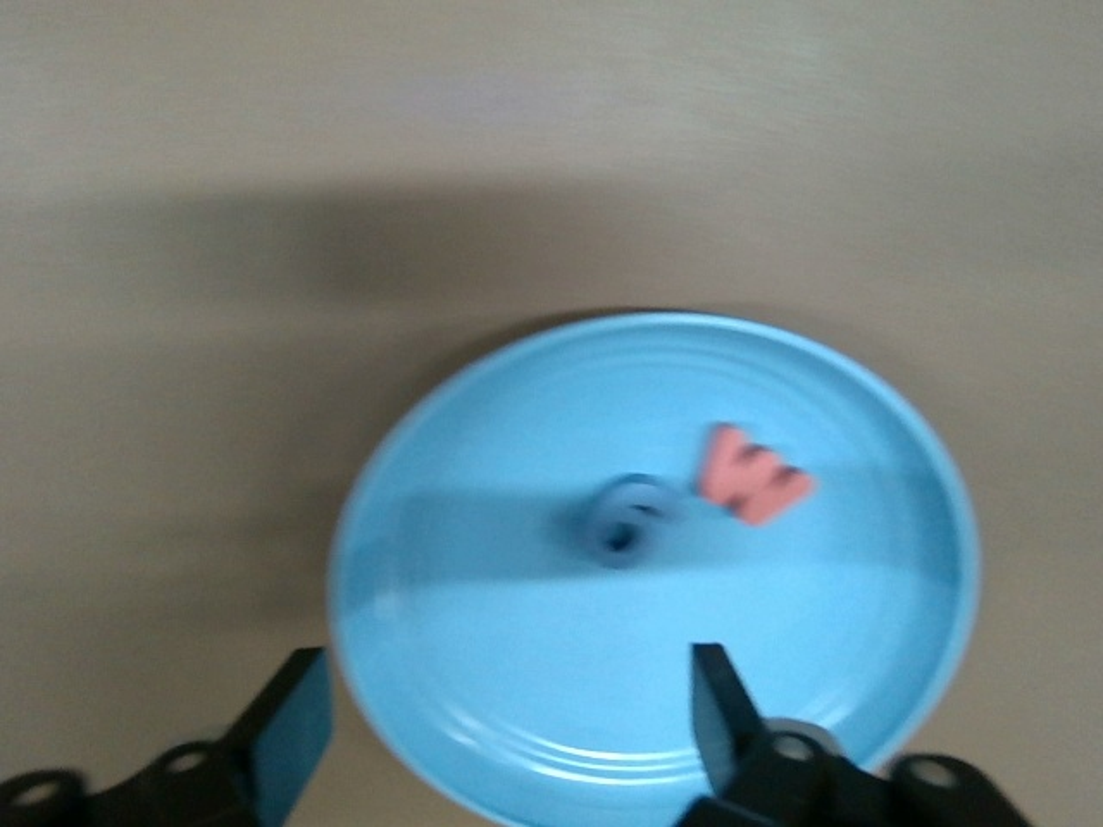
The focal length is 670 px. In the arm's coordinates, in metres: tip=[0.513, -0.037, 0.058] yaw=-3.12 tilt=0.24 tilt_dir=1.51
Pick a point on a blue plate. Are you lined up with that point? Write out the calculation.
Blue plate: at (519, 667)
Going straight down, the gripper lands at: (523, 540)
Gap right in the picture ≈ -0.003 m
Gap up in the picture ≈ -0.051 m
Picture right, in the arm's axes = (cos(yaw), sin(yaw)) = (cos(-3.12), sin(-3.12)) = (-1.000, -0.022)
Picture up, in the arm's axes = (-sin(yaw), cos(yaw)) = (0.022, -1.000)
Move = gap right × picture right + gap up × picture up = -0.003 × (-1.000, -0.022) + (-0.051) × (0.022, -1.000) = (0.002, 0.051) m
Target = tip + move = (0.513, -0.037) + (0.002, 0.051) = (0.515, 0.014) m
Length of the move = √(0.002² + 0.051²) = 0.051 m
Lined up (within 0.02 m)? 0.051 ≥ 0.02, so no
